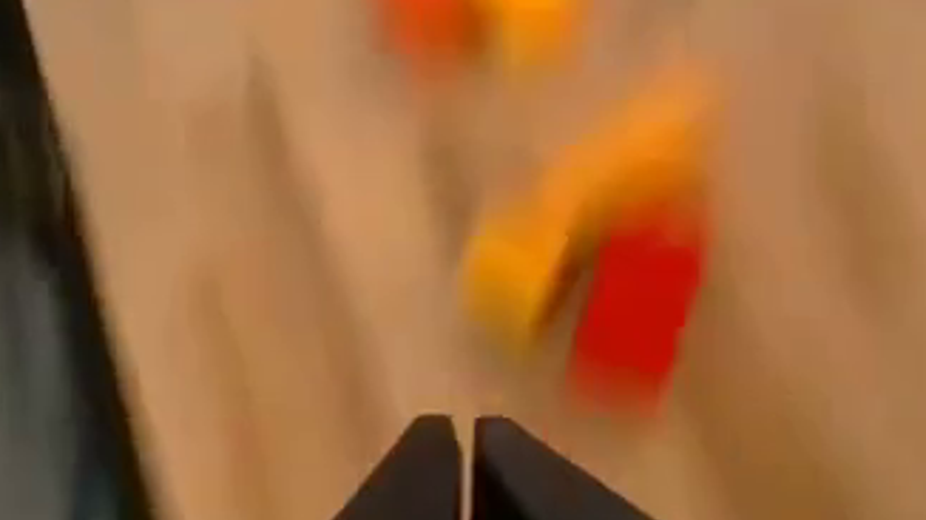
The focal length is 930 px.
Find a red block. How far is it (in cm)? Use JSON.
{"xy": [646, 265], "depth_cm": 27.0}
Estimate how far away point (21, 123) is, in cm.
37.0
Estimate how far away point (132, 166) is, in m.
0.36
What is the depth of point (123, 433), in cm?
36.1
